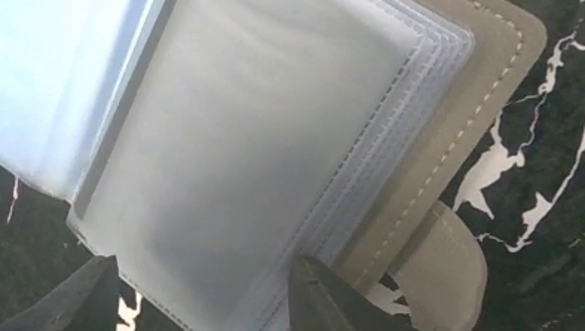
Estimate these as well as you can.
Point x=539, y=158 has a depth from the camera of 137 millimeters.
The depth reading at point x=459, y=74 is 130 millimeters.
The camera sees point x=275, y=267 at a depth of 149 millimeters.
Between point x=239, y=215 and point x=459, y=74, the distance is 56 millimeters.
